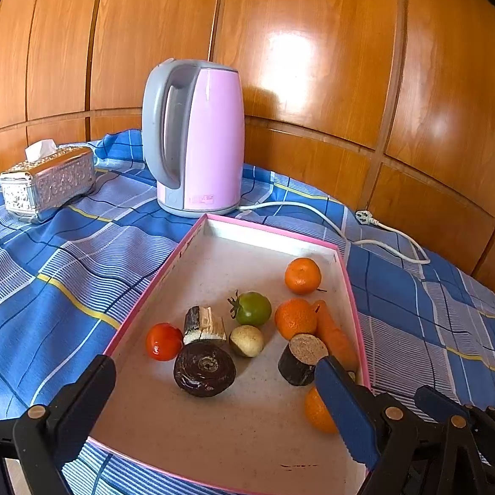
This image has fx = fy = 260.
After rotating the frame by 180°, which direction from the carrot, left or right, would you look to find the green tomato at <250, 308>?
right
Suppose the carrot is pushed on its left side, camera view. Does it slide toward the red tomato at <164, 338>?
no
